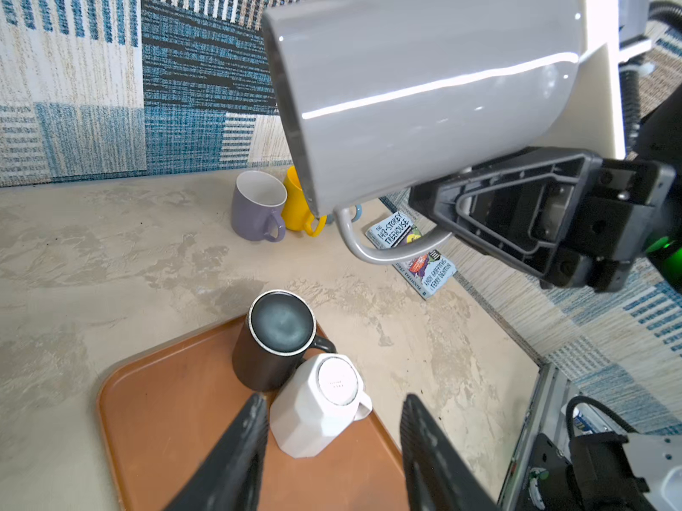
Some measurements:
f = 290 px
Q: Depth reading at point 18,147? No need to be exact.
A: Approx. 0.39 m.
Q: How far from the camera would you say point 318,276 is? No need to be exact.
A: Approx. 0.53 m.
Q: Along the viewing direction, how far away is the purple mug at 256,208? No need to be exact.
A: Approx. 0.46 m.
